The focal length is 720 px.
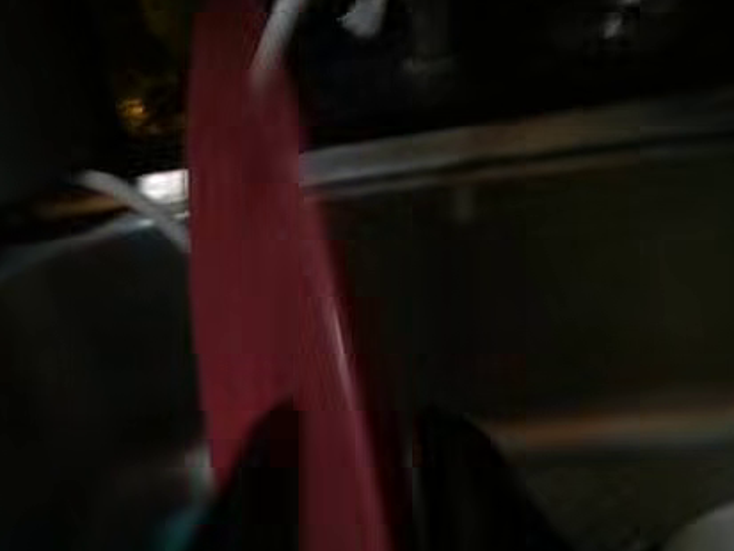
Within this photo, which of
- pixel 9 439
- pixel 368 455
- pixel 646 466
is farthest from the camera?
pixel 646 466

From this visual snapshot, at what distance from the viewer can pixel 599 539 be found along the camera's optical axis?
39.2 centimetres

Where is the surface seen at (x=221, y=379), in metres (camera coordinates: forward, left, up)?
(0.209, 0.044, -0.031)

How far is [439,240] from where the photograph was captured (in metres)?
0.391

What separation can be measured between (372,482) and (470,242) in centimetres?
31.2

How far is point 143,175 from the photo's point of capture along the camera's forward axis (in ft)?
1.274

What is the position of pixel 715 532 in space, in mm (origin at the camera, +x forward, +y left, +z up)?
(358, -168, -125)

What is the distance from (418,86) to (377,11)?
0.147ft

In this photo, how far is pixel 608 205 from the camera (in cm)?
37.8

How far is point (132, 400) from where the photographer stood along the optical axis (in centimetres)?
42.2

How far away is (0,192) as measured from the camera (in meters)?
0.355

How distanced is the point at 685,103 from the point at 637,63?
35 millimetres

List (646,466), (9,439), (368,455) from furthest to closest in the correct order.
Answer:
(646,466) > (9,439) > (368,455)

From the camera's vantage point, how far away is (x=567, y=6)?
1.402 ft

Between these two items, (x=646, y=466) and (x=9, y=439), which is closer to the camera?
(x=9, y=439)

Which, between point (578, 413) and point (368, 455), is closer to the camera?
point (368, 455)

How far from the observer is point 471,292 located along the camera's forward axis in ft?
1.321

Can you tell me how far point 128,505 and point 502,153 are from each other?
29.9cm

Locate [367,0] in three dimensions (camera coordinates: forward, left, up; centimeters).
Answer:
(38.6, 0.1, 14.4)

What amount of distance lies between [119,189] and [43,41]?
81 millimetres

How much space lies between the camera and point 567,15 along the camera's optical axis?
424mm

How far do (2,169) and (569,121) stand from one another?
28.7cm

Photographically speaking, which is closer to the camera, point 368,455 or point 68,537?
point 368,455
